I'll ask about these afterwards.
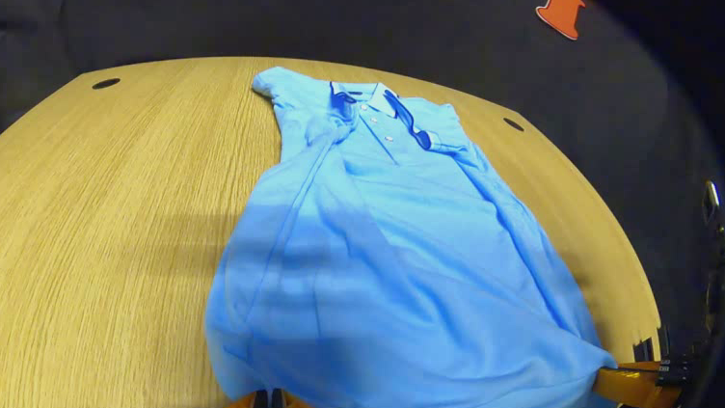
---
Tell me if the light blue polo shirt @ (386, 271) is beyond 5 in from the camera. Yes.
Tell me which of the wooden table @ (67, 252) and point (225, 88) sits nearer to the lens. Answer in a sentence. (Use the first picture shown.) Between the wooden table @ (67, 252) and point (225, 88), the one more in the foreground is the wooden table @ (67, 252).
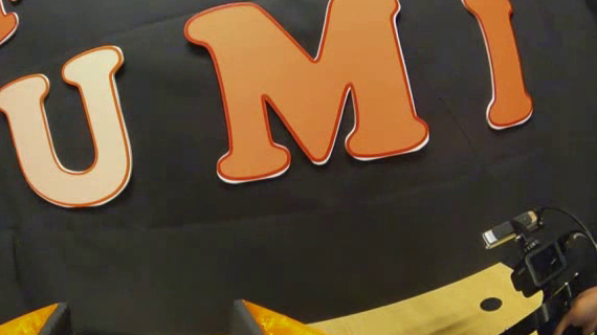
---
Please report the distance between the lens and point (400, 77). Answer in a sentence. Relative to the camera, point (400, 77) sits at a depth of 21 in.
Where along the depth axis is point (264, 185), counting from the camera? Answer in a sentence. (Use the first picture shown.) Point (264, 185) is at a depth of 9 in.
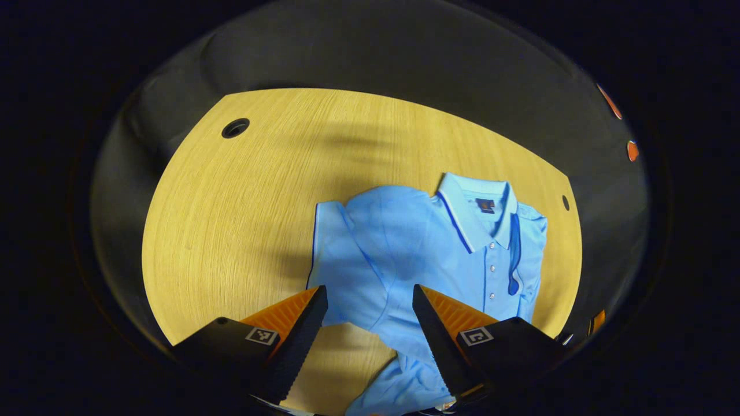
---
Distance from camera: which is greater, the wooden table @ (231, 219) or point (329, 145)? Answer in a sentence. From the camera's viewpoint, the farther of the wooden table @ (231, 219) and point (329, 145) is point (329, 145).
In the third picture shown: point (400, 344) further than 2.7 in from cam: Yes.
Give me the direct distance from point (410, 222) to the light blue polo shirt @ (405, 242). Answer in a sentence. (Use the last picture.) A string stretched from point (410, 222) to the light blue polo shirt @ (405, 242) would measure 1 in.
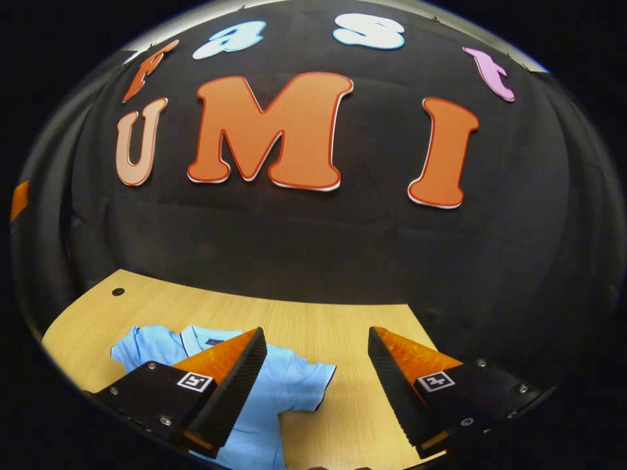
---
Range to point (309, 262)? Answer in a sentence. The distance between the camera and point (309, 262) comes out to 21 in.
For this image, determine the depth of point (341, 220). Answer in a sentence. Point (341, 220) appears at a camera distance of 19 in.
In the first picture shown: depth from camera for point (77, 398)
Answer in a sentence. Point (77, 398) lies at roughly 3 in from the camera.
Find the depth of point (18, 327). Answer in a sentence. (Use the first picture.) The distance from the camera to point (18, 327) is 4 in.
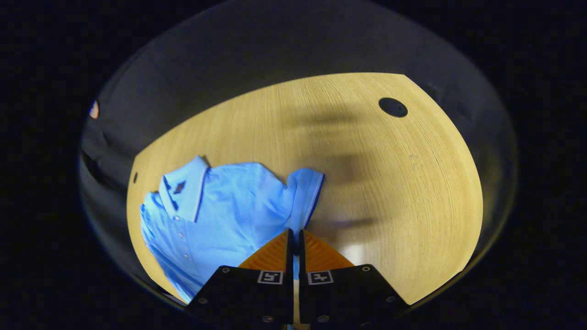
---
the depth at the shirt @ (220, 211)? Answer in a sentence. The shirt @ (220, 211) lies at roughly 7 in from the camera.
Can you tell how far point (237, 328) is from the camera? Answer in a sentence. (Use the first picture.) From where the picture was taken, point (237, 328) is about 6 in away.
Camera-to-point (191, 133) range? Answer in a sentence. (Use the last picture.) The range from the camera to point (191, 133) is 10 in.
